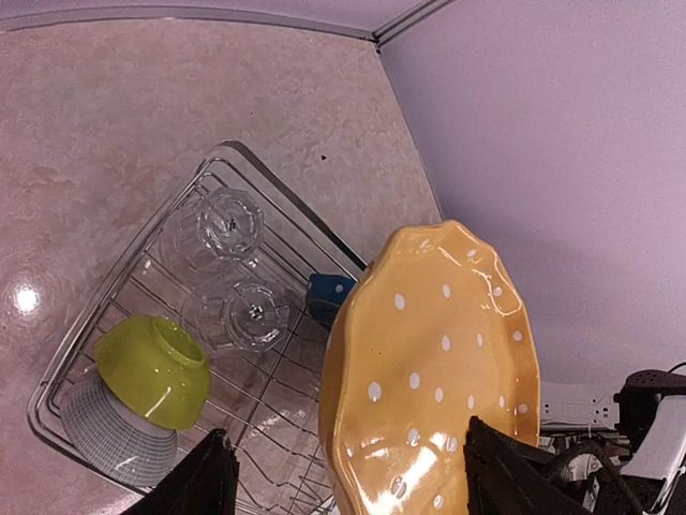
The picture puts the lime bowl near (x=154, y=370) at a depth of 9.9 inches.
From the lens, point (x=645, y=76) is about 18.4 inches away.
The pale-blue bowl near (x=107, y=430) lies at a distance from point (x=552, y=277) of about 30.7 inches.
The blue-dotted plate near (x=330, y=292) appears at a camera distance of 14.6 inches.
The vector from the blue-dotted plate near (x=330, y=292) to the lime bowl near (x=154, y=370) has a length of 7.2 inches.
